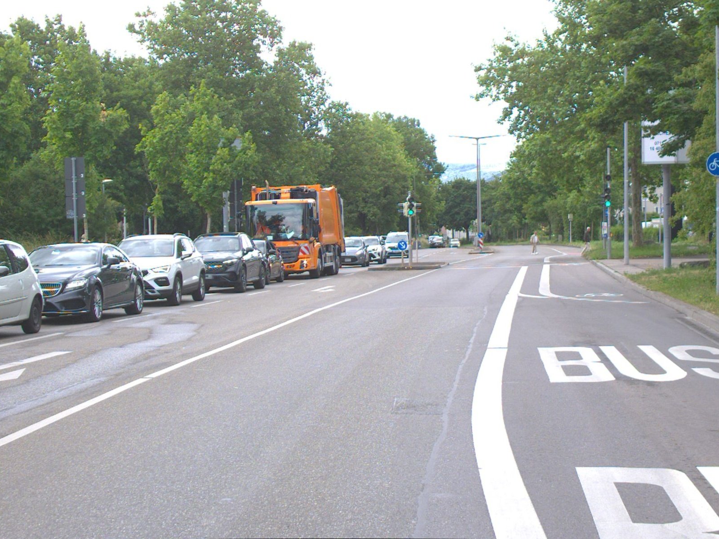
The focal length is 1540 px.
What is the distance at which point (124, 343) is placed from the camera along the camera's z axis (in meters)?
20.0

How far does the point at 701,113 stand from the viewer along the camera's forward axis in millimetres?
32240

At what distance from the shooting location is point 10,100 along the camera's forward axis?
38307 mm

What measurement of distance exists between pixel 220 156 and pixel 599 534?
5485cm

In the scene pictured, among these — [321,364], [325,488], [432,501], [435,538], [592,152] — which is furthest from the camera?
[592,152]

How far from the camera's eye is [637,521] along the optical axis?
7.93m

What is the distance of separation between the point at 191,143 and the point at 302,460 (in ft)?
148

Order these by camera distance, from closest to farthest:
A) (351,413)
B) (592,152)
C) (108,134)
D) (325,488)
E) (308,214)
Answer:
1. (325,488)
2. (351,413)
3. (108,134)
4. (308,214)
5. (592,152)

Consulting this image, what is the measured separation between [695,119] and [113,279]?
43.3 feet

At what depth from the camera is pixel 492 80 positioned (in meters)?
73.7

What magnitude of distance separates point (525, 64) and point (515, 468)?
212 ft

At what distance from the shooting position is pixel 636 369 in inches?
615

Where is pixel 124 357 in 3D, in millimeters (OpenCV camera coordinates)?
(-2684, 1002, 17538)

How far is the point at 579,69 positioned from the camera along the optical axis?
2983 inches

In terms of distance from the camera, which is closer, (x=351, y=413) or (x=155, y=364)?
(x=351, y=413)

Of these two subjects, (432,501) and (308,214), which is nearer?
(432,501)

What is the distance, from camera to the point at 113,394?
44.9 feet

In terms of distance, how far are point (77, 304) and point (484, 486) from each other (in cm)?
1821

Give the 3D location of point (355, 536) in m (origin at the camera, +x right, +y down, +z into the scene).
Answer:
(-0.02, 1.30, 7.57)

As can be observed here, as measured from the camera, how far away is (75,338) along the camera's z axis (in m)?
21.1

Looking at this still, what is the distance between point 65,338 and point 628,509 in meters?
14.0

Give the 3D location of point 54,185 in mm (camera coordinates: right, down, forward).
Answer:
(-12884, -3514, 64830)

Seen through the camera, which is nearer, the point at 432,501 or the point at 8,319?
the point at 432,501
